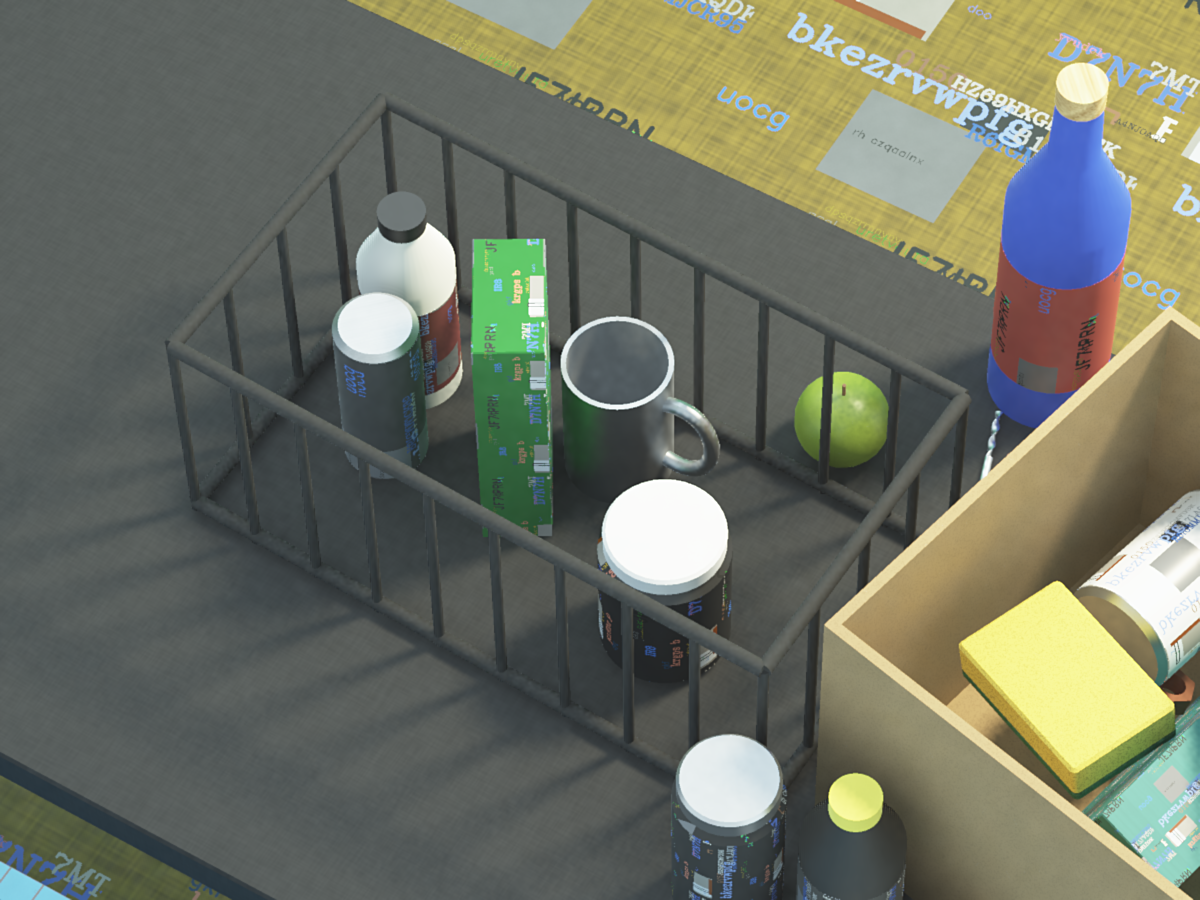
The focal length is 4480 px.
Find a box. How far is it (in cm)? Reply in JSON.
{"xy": [512, 381], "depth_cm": 264.9}
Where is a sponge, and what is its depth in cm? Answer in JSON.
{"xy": [1067, 690], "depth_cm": 254.1}
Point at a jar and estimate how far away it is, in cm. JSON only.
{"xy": [668, 568], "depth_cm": 263.9}
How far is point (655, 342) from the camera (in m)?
2.754
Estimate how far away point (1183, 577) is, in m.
2.617
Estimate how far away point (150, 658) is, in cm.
274.4
